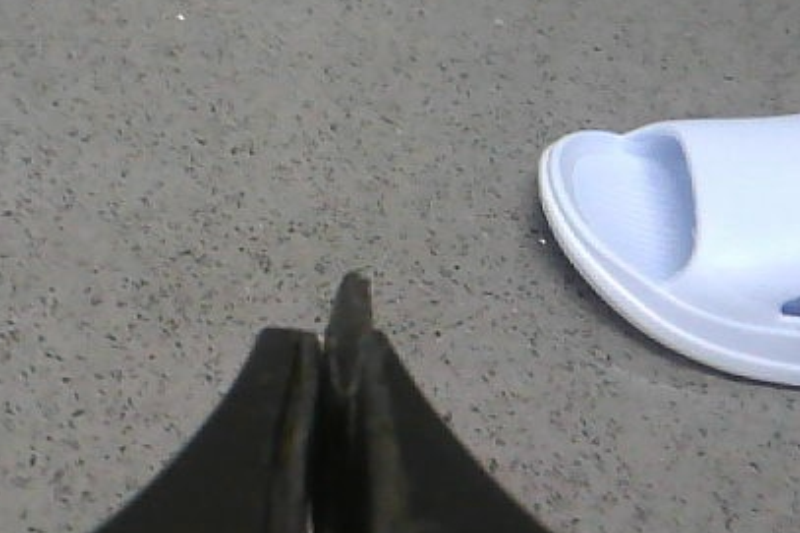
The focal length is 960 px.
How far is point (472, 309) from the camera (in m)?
0.338
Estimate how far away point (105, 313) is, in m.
0.323
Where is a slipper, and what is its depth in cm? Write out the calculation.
Position in the image: (783, 248)
Edges: (748, 120), (748, 376)
Apparent span = 376 - 120 = 256 px
Actual span ≈ 9.2 cm
Distance = focal length * actual span / apparent span = 960 * 9.2 / 256 = 34.5 cm
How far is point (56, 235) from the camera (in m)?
0.347
